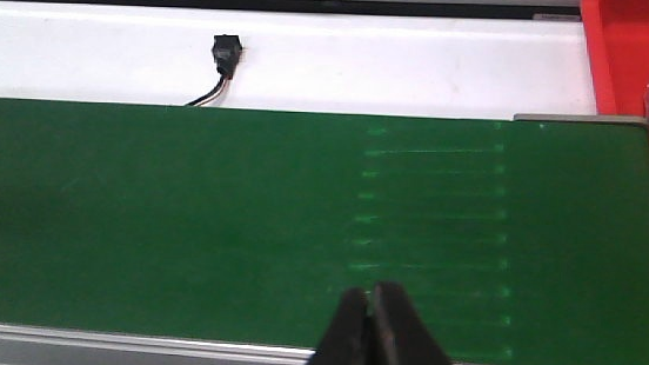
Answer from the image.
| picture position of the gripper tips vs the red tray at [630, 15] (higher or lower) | lower |
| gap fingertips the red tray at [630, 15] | 44.4cm |
